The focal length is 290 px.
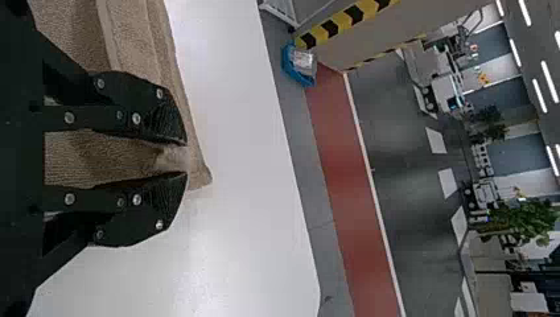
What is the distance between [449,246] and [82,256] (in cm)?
570.2

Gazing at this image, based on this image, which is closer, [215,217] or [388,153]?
[215,217]

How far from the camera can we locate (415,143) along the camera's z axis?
4.85 meters

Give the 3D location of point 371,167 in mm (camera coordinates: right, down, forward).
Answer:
(914, 103, 2997)

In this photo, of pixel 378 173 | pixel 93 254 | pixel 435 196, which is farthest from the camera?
pixel 435 196

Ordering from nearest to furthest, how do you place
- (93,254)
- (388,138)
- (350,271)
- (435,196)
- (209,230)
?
1. (93,254)
2. (209,230)
3. (350,271)
4. (388,138)
5. (435,196)

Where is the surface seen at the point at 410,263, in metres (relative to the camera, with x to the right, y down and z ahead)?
(1.399, 1.183, 3.172)

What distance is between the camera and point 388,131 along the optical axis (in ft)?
12.47

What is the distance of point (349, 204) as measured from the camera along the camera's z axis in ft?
7.78

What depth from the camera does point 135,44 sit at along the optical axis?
22.7 centimetres

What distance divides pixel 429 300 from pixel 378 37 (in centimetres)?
301.8

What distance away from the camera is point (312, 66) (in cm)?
204.1

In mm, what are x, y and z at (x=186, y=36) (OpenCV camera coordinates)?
(-101, -125, 295)

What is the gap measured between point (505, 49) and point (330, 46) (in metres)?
11.51

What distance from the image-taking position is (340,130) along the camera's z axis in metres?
2.59

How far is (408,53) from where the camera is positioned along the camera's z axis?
585.4 cm

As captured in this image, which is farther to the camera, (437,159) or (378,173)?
(437,159)

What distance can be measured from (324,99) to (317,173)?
0.77m

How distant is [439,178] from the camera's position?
5.61m

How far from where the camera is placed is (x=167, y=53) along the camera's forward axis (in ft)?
0.82

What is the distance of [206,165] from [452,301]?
16.333 ft

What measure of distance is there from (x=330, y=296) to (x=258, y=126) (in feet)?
5.76
